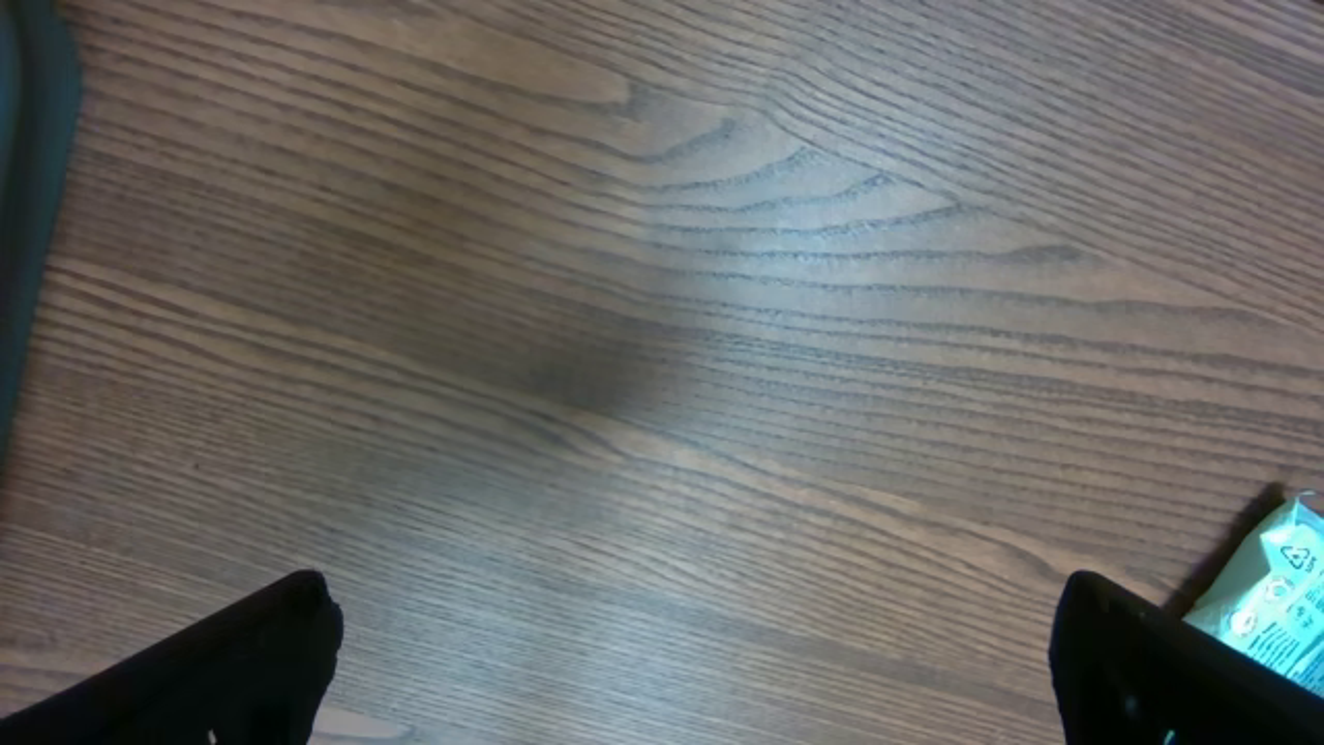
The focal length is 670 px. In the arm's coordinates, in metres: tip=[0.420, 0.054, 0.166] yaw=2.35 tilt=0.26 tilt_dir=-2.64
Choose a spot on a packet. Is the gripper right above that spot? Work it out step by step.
Packet: pixel (1273, 601)
Where the gripper would land: (629, 370)
Offset right in the picture ≈ 0.282 m
Offset up in the picture ≈ -0.100 m
Picture right, in the arm's axes = (cos(yaw), sin(yaw)) = (cos(2.35), sin(2.35)) = (-0.703, 0.711)
Picture up, in the arm's axes = (-sin(yaw), cos(yaw)) = (-0.711, -0.703)
Move = offset right * picture right + offset up * picture up = 0.282 * (-0.703, 0.711) + (-0.100) * (-0.711, -0.703) = (-0.127, 0.271) m
Goal = tip + move = (0.420, 0.054) + (-0.127, 0.271) = (0.293, 0.325) m
Distance to move = sqrt((-0.127)^2 + 0.271^2) = 0.299 m
Lined up (within 0.02 m)? 0.299 >= 0.02, so no
